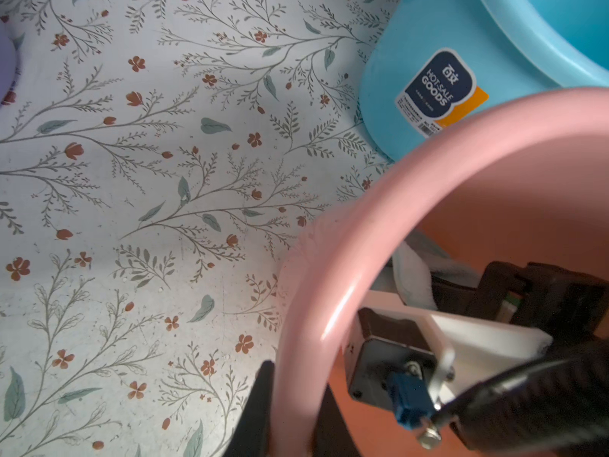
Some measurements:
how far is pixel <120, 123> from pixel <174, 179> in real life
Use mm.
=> 74 mm
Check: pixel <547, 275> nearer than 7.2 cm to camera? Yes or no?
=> No
